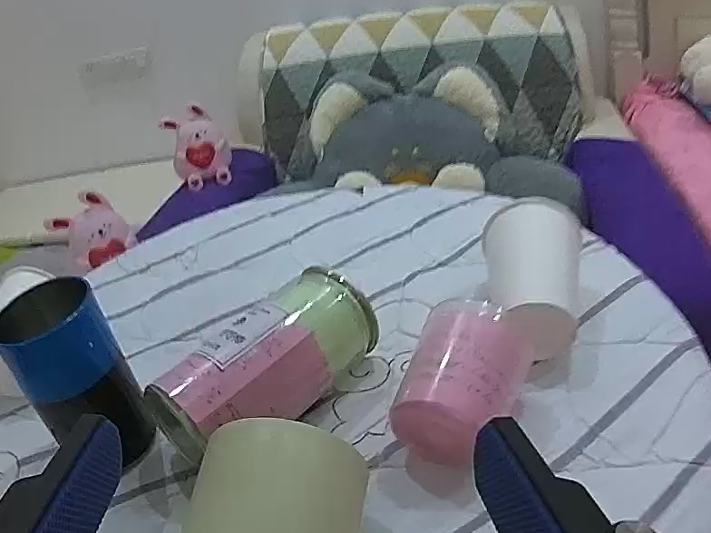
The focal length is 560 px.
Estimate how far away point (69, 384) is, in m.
0.283
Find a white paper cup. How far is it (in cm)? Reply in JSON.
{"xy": [533, 237], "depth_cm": 33.0}
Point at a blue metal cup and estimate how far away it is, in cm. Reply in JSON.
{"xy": [55, 339], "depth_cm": 27.1}
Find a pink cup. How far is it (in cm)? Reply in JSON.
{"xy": [468, 368], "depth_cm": 26.3}
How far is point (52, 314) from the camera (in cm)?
30.7
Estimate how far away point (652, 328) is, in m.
0.318
